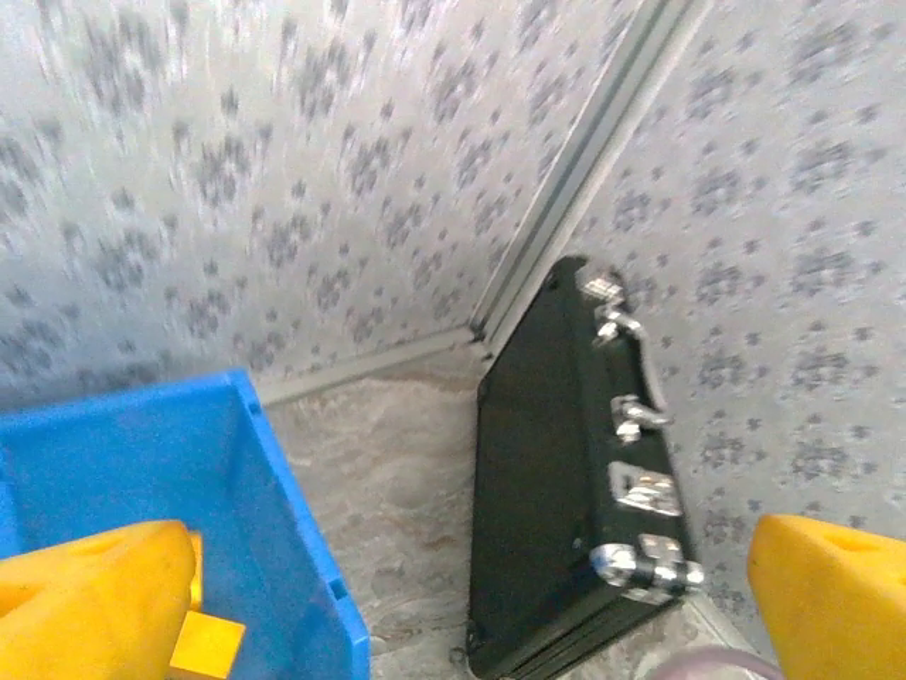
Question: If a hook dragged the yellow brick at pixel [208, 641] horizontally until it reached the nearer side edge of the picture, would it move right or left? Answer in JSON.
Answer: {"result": "left"}

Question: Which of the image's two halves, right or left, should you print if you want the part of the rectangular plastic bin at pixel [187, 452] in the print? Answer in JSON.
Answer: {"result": "left"}

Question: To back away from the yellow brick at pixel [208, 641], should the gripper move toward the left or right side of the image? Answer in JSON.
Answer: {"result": "right"}

